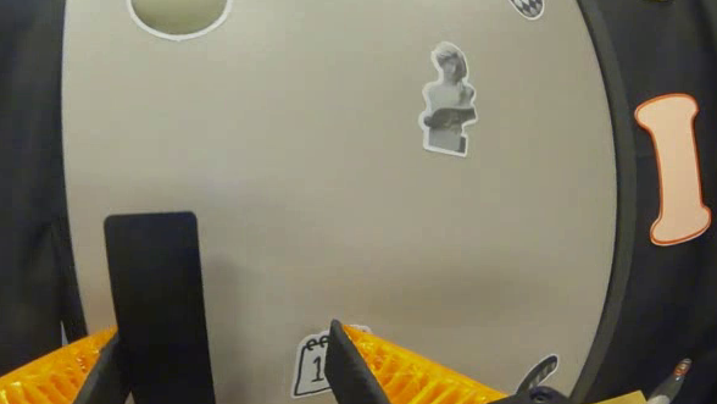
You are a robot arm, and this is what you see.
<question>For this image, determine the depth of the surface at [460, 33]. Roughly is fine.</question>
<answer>20 centimeters</answer>
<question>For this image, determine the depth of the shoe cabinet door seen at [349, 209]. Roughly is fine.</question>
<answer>18 centimeters</answer>
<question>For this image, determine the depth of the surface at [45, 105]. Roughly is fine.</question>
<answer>83 centimeters</answer>
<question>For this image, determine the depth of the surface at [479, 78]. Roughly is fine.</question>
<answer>21 centimeters</answer>
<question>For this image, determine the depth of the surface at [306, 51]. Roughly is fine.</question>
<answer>16 centimeters</answer>
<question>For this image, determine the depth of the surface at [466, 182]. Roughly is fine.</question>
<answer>20 centimeters</answer>
